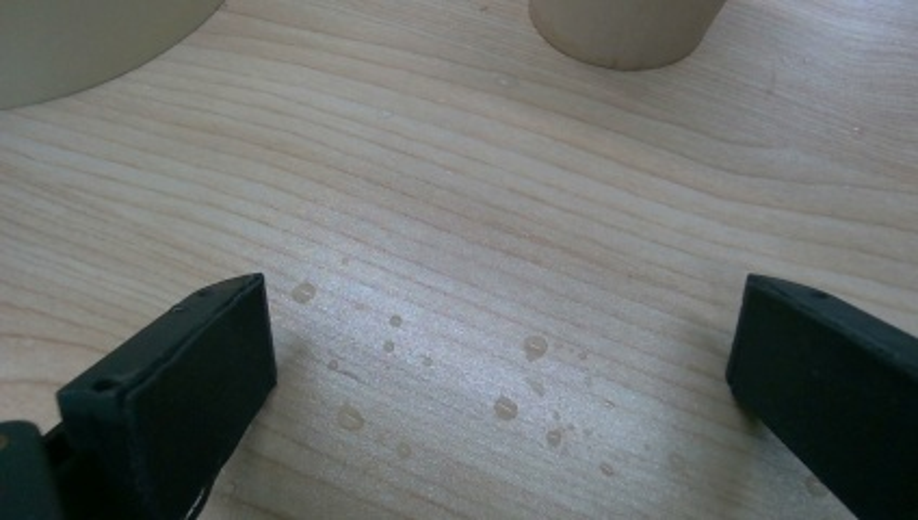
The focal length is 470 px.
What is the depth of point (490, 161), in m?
0.12
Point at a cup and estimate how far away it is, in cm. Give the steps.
Pixel: (626, 35)
Endpoints: (542, 35), (702, 35)
Span in the image = 702 − 542 = 160 px
Real span ≈ 4.4 cm
Distance from the camera = focal length × real span / span in the image = 470 × 4.4 / 160 = 12.9 cm
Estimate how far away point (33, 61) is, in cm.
12.5
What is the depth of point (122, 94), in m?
0.13
